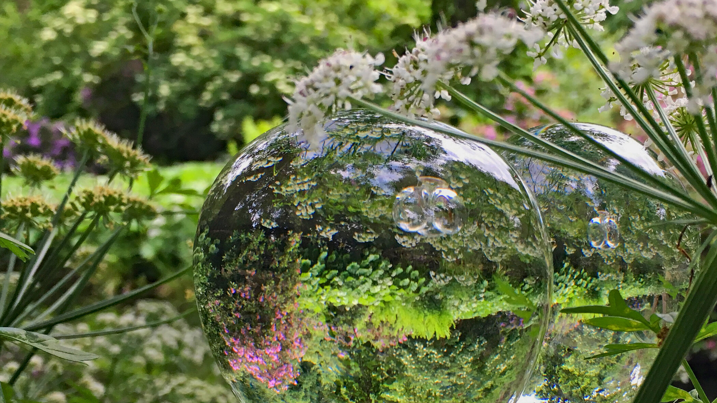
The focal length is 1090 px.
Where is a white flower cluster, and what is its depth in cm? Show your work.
Position in the image: (455, 59)
Endpoints: (392, 93), (538, 28)
Apparent span = sqrt((538 - 392)**2 + (93 - 28)**2) = 160 px
Real span ~ 3.9 cm
Depth = focal length * real span / apparent span = 1090 * 3.9 / 160 = 26.6 cm
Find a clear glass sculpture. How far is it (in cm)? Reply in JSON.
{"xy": [378, 312], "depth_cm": 29.3}
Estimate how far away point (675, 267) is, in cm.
34.2
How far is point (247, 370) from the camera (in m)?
0.308
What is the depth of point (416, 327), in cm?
29.4
